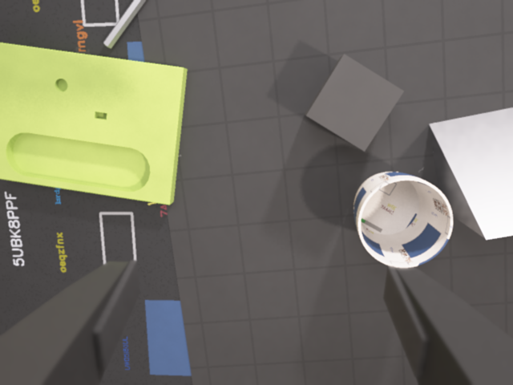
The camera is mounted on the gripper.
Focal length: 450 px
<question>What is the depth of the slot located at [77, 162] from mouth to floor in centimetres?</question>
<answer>1 centimeter.</answer>
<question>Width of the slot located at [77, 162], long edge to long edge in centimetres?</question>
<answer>3 centimeters.</answer>
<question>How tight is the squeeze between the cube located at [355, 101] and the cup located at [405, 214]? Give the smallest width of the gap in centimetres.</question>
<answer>2 centimeters.</answer>
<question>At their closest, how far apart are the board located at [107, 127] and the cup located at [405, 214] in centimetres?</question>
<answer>13 centimeters.</answer>
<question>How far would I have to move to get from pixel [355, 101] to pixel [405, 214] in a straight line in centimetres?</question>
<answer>10 centimeters.</answer>
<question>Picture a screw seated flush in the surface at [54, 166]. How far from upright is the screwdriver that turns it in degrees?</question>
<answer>0 degrees.</answer>
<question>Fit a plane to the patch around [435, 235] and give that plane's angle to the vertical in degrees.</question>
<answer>2 degrees.</answer>
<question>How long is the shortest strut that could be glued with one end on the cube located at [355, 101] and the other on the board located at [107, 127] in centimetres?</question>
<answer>9 centimeters.</answer>
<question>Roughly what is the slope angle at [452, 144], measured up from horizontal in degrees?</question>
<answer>52 degrees.</answer>
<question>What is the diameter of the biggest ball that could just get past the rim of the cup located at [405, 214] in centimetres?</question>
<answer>5 centimeters.</answer>
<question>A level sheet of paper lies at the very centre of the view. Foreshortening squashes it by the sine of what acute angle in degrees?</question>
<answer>78 degrees.</answer>
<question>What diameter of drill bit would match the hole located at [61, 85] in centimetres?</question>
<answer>1 centimeter.</answer>
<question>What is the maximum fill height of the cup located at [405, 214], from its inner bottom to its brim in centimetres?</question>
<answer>5 centimeters.</answer>
